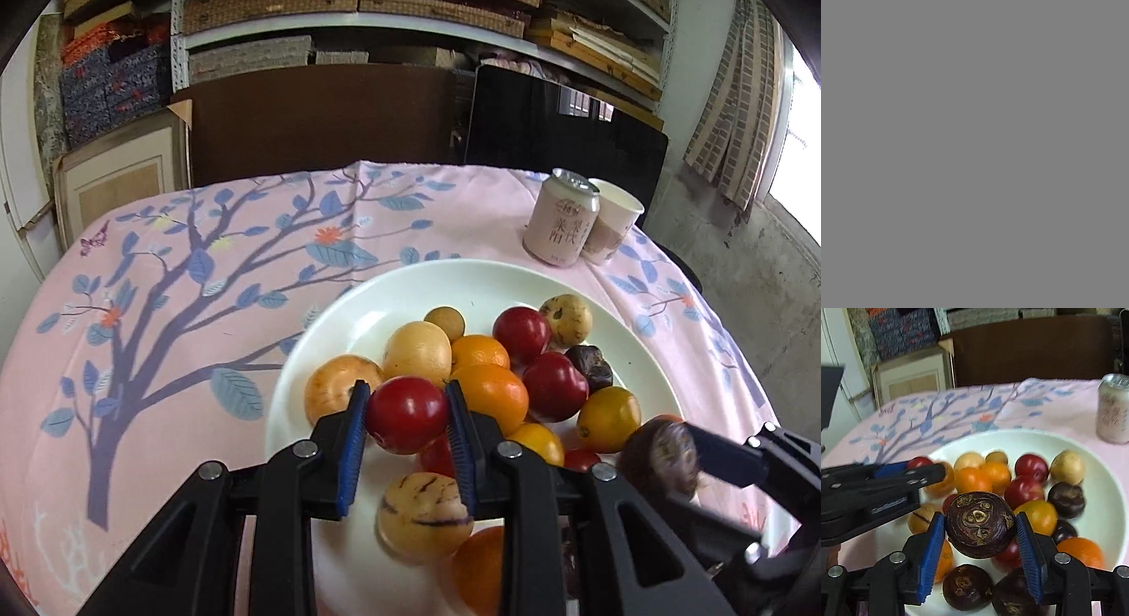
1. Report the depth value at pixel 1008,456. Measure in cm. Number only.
28.6
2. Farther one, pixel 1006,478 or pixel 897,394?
pixel 897,394
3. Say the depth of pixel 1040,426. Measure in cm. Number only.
34.4
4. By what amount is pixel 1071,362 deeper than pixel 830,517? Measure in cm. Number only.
77.6
